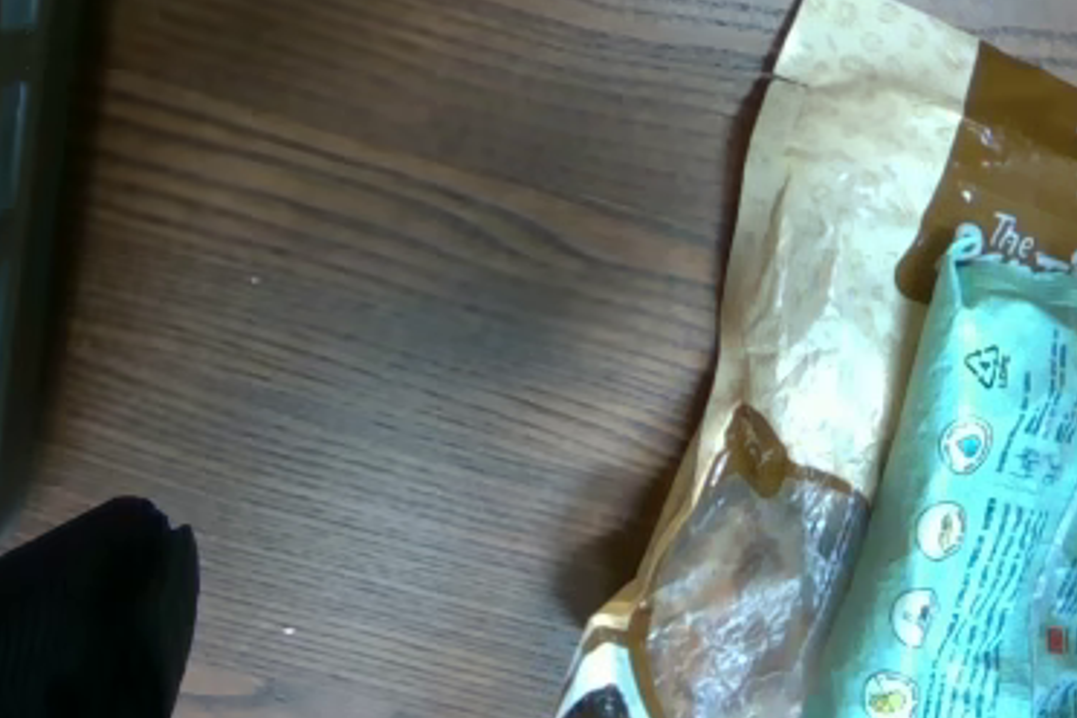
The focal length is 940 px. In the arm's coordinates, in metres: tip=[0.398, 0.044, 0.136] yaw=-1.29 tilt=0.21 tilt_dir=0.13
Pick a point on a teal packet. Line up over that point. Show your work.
Teal packet: at (1063, 389)
Where the gripper would land: (606, 216)
Offset right in the picture ~ 0.099 m
Offset up in the picture ~ -0.029 m
Picture right, in the arm's axes = (cos(yaw), sin(yaw)) = (cos(-1.29), sin(-1.29)) = (0.277, -0.961)
Picture up, in the arm's axes = (-sin(yaw), cos(yaw)) = (0.961, 0.277)
Move = offset right * picture right + offset up * picture up = 0.099 * (0.277, -0.961) + (-0.029) * (0.961, 0.277) = (0.000, -0.103) m
Goal = tip + move = (0.398, 0.044) + (0.000, -0.103) = (0.398, -0.059) m
Distance to move = sqrt(0.000**2 + (-0.103)**2) = 0.103 m
Lined up already (within 0.02 m)? 0.103 >= 0.02, so no
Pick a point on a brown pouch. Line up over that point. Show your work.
Brown pouch: at (927, 146)
Where the gripper would land: (606, 216)
Offset right in the picture ~ 0.073 m
Offset up in the picture ~ 0.021 m
Picture right, in the arm's axes = (cos(yaw), sin(yaw)) = (cos(-1.29), sin(-1.29)) = (0.277, -0.961)
Picture up, in the arm's axes = (-sin(yaw), cos(yaw)) = (0.961, 0.277)
Move = offset right * picture right + offset up * picture up = 0.073 * (0.277, -0.961) + 0.021 * (0.961, 0.277) = (0.040, -0.064) m
Goal = tip + move = (0.398, 0.044) + (0.040, -0.064) = (0.438, -0.020) m
Distance to move = sqrt(0.040**2 + (-0.064)**2) = 0.075 m
Lined up already (within 0.02 m)? 0.075 >= 0.02, so no
